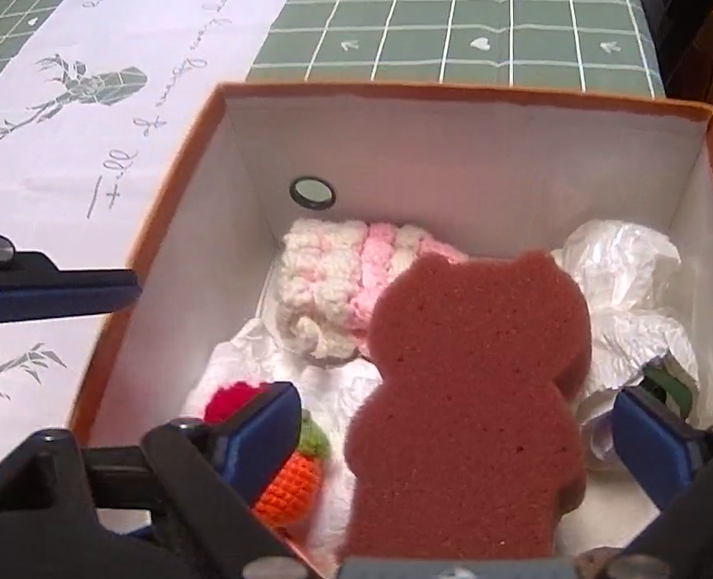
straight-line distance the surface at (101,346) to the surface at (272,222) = 14.9 cm
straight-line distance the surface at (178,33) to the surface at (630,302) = 43.7 cm
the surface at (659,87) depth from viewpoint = 37.5 cm
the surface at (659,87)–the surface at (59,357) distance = 42.3 cm
